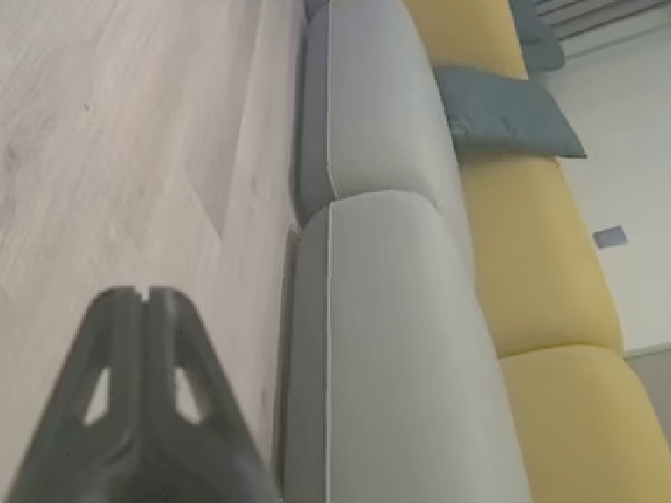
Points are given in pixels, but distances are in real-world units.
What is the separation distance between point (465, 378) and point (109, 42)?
0.85 metres

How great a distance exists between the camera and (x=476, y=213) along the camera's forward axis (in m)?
2.87

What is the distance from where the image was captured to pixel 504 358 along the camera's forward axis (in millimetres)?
2401

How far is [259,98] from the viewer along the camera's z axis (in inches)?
85.75

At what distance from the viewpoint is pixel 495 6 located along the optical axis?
3.19m

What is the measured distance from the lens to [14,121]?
979 mm

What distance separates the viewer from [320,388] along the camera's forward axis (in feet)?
5.33

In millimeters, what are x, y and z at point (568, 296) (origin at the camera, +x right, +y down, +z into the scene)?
(615, 119, 2498)

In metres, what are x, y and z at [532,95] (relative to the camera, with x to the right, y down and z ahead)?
(0.690, -0.571, 3.261)

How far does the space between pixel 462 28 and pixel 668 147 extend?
917 mm

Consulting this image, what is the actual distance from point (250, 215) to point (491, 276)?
3.293ft

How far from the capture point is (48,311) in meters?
0.94

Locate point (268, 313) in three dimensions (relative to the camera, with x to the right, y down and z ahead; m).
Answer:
(-0.145, 0.128, 1.769)

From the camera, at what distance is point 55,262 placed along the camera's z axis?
98.9 centimetres

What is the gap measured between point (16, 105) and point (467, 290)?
1208 millimetres

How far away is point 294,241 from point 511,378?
679 millimetres

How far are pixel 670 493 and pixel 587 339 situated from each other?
525 mm

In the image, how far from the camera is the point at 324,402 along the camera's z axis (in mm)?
1590
